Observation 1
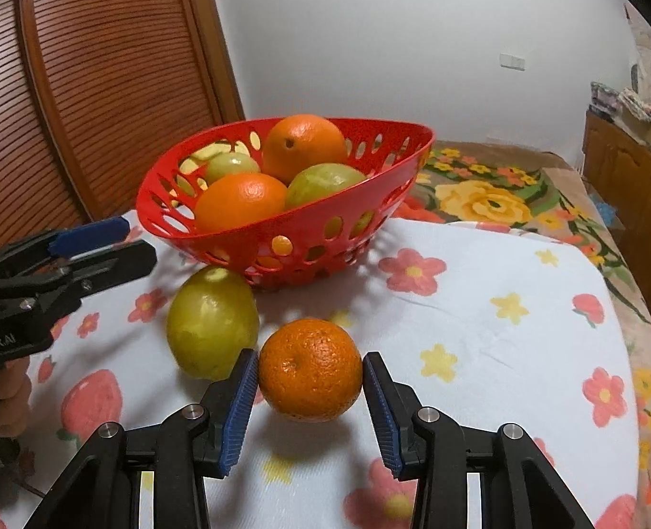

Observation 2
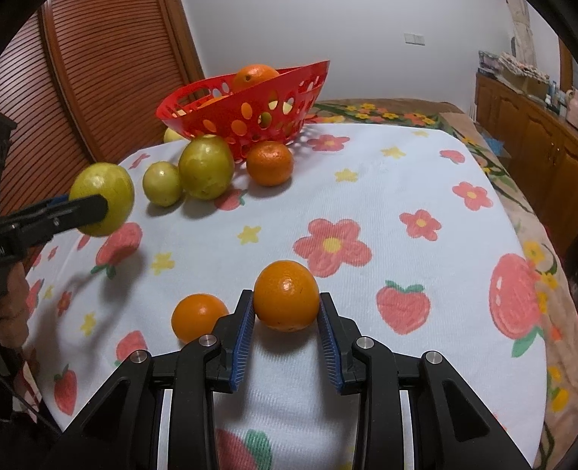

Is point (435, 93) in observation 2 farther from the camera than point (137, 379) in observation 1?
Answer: Yep
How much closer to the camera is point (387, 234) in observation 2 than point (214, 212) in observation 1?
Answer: 4.4 cm
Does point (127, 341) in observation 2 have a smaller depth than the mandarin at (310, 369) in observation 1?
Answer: Nope
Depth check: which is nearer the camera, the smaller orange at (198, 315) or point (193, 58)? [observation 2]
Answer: The smaller orange at (198, 315)
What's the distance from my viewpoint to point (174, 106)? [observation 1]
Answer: 88.2 cm
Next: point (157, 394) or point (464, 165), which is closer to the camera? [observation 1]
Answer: Point (157, 394)
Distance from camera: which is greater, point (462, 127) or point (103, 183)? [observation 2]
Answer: Point (462, 127)
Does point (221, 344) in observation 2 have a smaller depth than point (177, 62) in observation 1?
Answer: Yep
